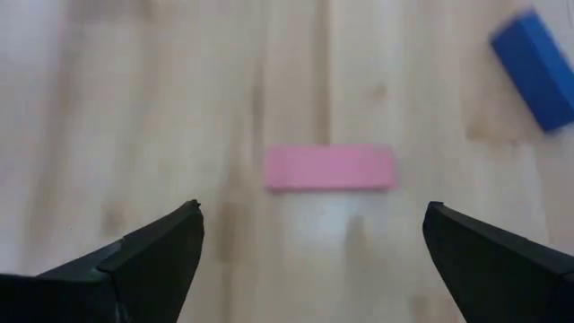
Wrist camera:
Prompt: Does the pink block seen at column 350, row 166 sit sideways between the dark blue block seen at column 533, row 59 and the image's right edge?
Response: no

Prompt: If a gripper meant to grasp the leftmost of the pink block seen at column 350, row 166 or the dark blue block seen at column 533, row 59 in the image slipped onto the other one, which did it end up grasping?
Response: the dark blue block

